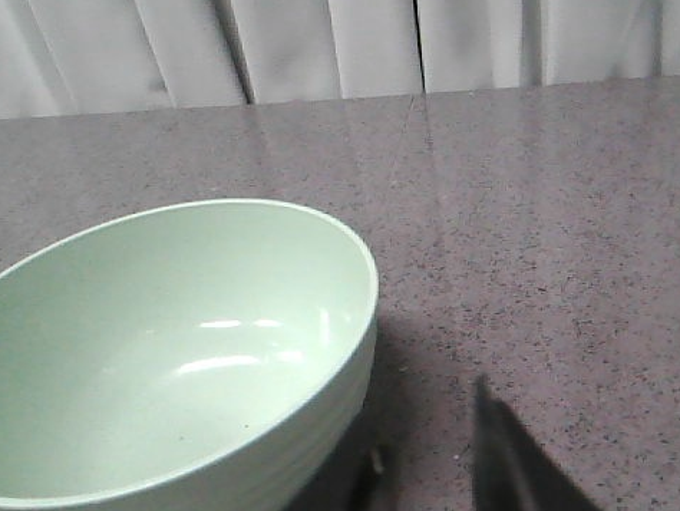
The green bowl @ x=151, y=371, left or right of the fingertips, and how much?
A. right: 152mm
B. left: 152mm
B
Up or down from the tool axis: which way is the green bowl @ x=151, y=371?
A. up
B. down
B
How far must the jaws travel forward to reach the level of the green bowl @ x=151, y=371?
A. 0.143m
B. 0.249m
B
